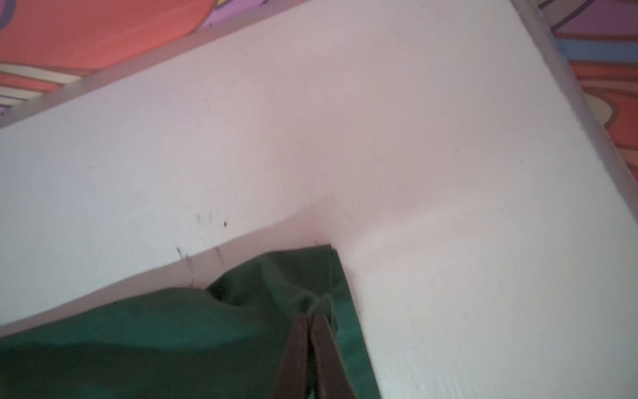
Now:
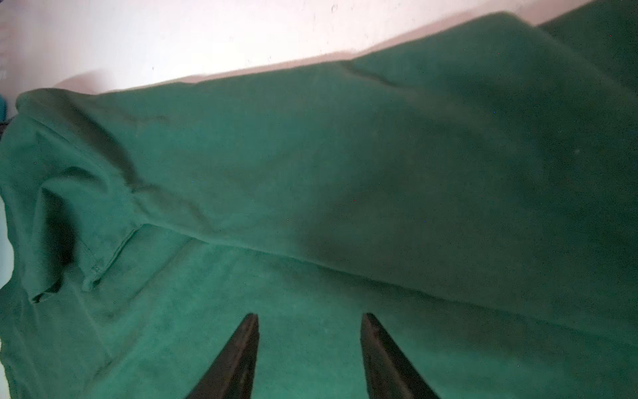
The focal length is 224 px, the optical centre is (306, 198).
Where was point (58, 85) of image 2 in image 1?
out of view
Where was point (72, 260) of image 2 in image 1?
out of view
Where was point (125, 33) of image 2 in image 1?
out of view
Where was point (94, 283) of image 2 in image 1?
out of view
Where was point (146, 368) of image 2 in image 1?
out of view
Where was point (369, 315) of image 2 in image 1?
on the gripper
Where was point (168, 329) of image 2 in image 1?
out of view
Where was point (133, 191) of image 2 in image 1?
out of view
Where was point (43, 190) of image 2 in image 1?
out of view
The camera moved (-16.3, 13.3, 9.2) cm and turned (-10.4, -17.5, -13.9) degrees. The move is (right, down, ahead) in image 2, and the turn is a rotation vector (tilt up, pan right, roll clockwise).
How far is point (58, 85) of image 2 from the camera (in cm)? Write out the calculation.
Same point in image 1: out of view, so can't triangulate
Depth by eye ~ 24.6 cm
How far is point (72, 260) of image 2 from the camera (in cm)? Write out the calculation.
Same point in image 1: out of view, so can't triangulate
Depth by eye ~ 21.5 cm
